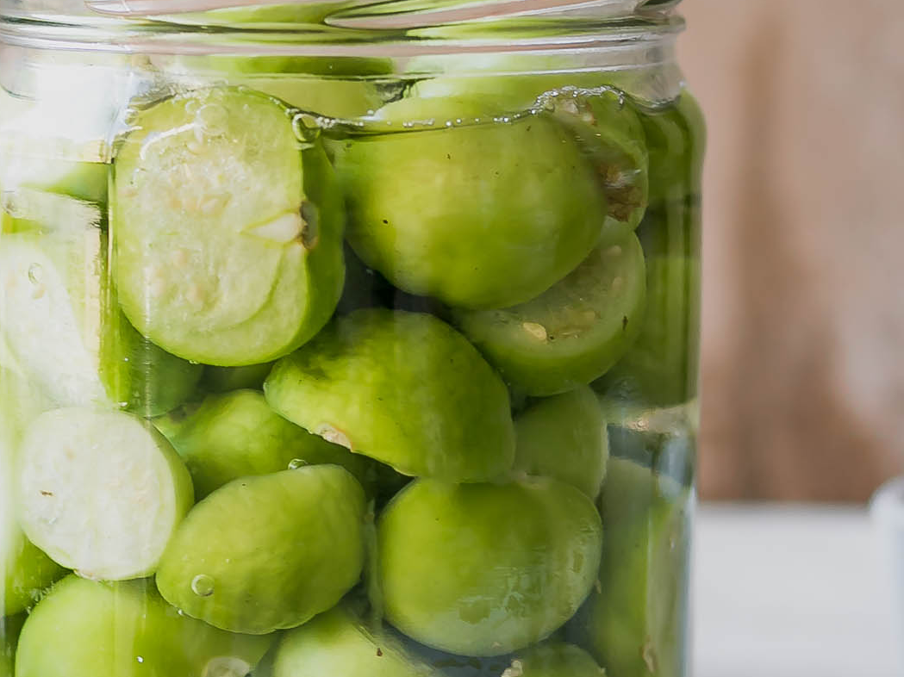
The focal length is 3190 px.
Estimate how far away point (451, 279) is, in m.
0.370
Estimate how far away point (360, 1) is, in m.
0.381
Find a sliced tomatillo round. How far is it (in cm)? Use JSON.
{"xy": [226, 229], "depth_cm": 37.0}
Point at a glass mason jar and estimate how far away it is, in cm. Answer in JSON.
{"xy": [330, 403], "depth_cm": 36.8}
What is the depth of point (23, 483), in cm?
39.1
